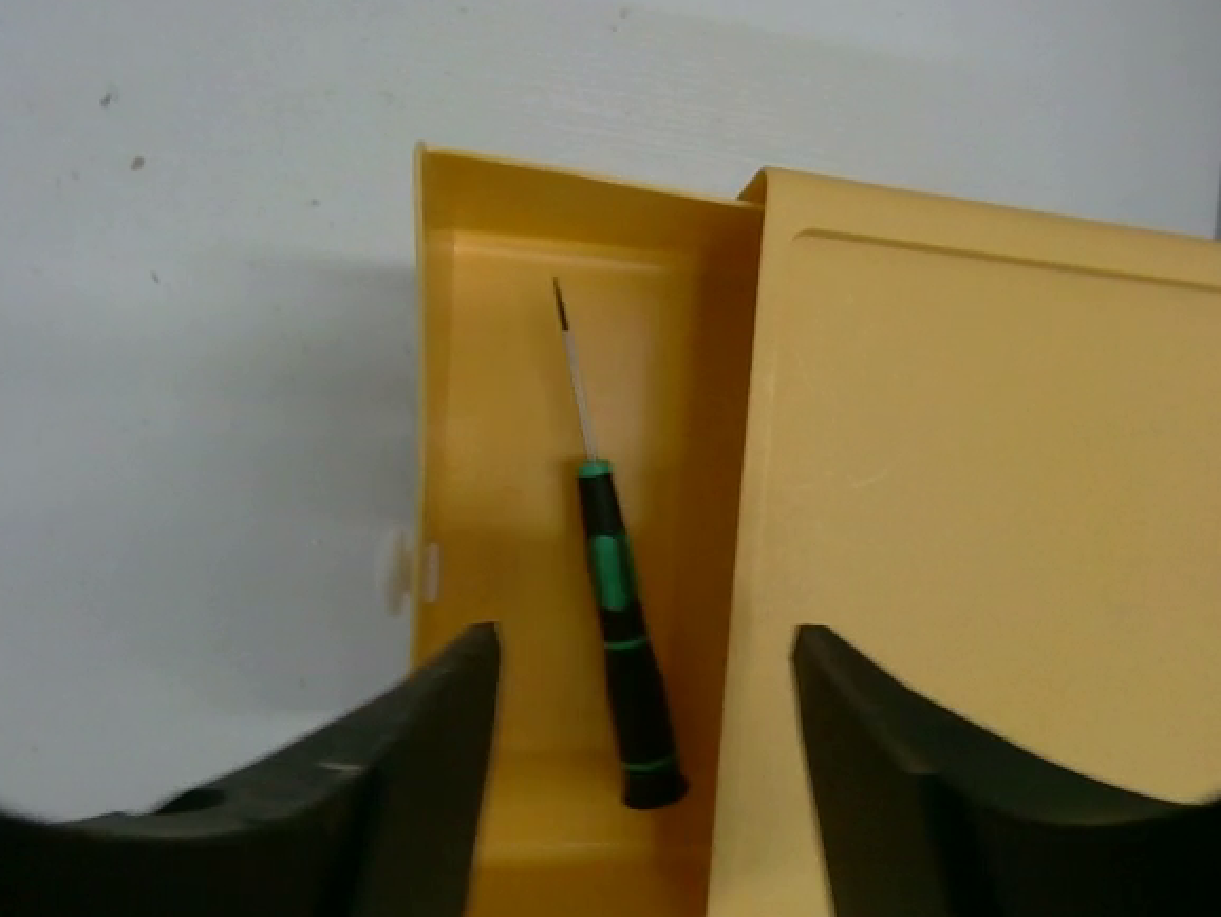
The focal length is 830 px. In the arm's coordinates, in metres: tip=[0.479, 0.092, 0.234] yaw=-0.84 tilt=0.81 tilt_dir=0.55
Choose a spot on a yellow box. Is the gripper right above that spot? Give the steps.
Yellow box: pixel (996, 442)
Where the gripper would land: (594, 582)
Gap right in the picture ~ 0.091 m
Gap up in the picture ~ 0.037 m
Picture right, in the arm's axes = (cos(yaw), sin(yaw)) = (cos(-0.84), sin(-0.84)) = (0.667, -0.745)
Picture up, in the arm's axes = (-sin(yaw), cos(yaw)) = (0.745, 0.667)
Move = gap right * picture right + gap up * picture up = 0.091 * (0.667, -0.745) + 0.037 * (0.745, 0.667) = (0.088, -0.043) m
Target = tip + move = (0.479, 0.092) + (0.088, -0.043) = (0.567, 0.049) m
Length of the move = sqrt(0.088**2 + (-0.043)**2) = 0.098 m
Lined up (within 0.02 m)? 0.098 >= 0.02, so no
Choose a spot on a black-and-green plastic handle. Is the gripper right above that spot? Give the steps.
Black-and-green plastic handle: pixel (653, 780)
Where the gripper would land: (594, 582)
Gap right in the picture ~ 0.014 m
Gap up in the picture ~ -0.053 m
Picture right, in the arm's axes = (cos(yaw), sin(yaw)) = (cos(-0.84), sin(-0.84)) = (0.667, -0.745)
Picture up, in the arm's axes = (-sin(yaw), cos(yaw)) = (0.745, 0.667)
Move = gap right * picture right + gap up * picture up = 0.014 * (0.667, -0.745) + (-0.053) * (0.745, 0.667) = (-0.030, -0.046) m
Target = tip + move = (0.479, 0.092) + (-0.030, -0.046) = (0.449, 0.046) m
Length of the move = sqrt((-0.030)**2 + (-0.046)**2) = 0.055 m
Lined up (within 0.02 m)? 0.055 >= 0.02, so no
